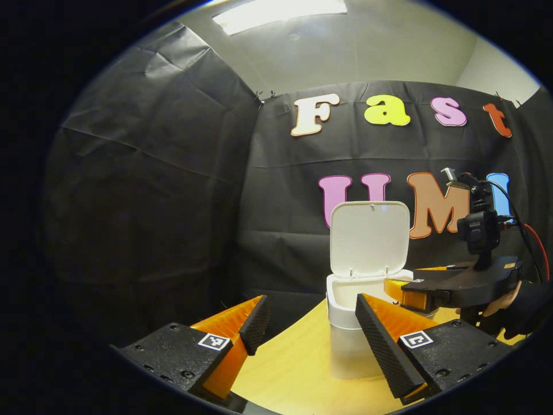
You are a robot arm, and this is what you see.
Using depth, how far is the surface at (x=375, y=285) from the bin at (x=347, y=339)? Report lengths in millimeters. 182
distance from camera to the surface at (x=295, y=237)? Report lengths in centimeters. 82.9
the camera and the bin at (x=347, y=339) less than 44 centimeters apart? yes
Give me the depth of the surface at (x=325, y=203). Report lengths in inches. 30.5
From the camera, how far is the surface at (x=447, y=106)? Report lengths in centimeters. 45.3
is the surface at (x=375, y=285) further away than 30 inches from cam no
